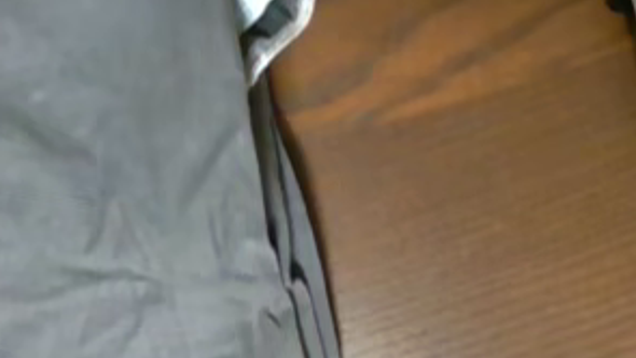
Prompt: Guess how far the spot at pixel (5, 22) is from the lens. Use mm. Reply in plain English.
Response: 279 mm.

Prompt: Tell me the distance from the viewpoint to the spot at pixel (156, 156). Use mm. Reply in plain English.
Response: About 275 mm.

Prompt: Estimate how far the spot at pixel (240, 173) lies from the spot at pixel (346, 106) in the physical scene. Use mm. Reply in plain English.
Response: Just about 48 mm.

